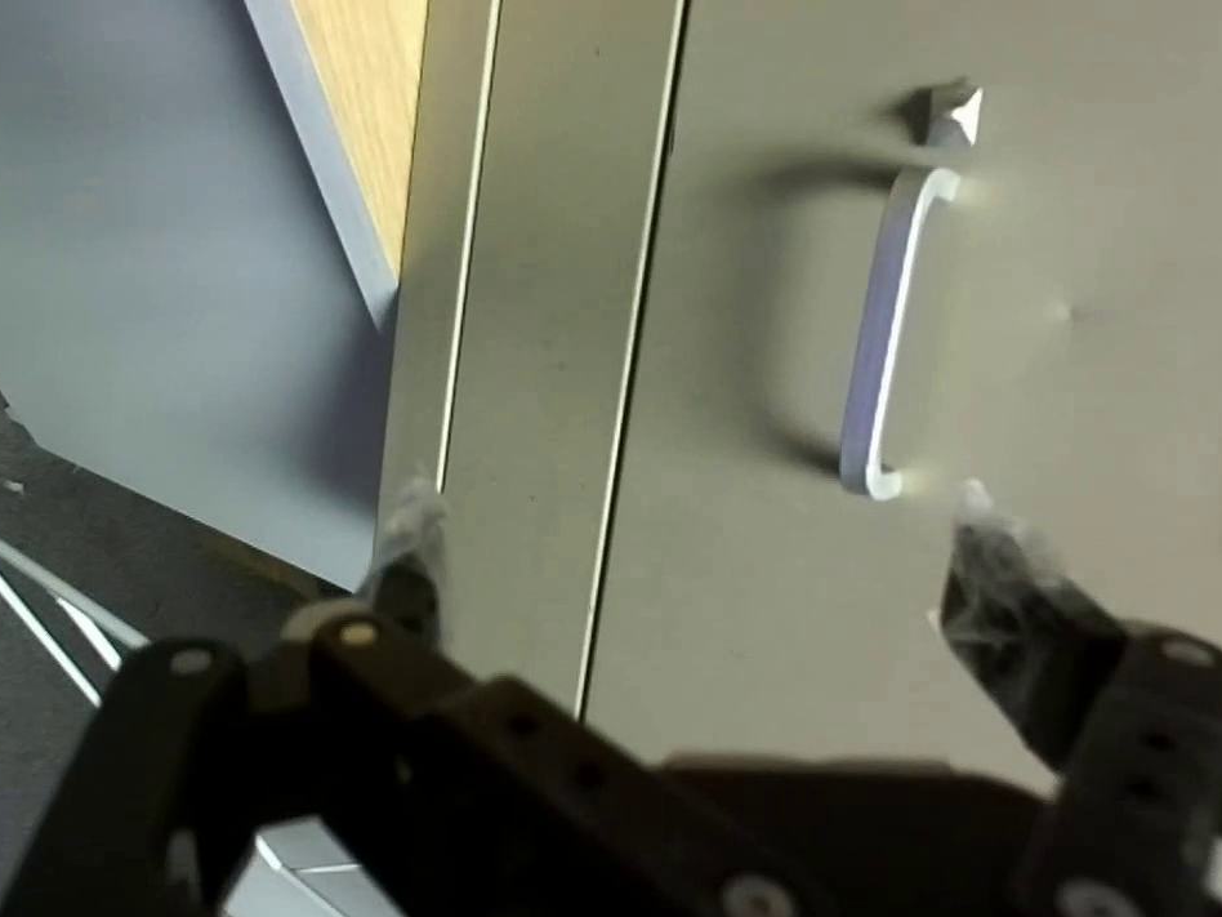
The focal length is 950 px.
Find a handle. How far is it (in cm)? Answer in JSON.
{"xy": [923, 185], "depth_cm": 24.5}
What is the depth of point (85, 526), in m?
1.202
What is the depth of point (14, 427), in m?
1.114
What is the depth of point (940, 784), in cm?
9.4
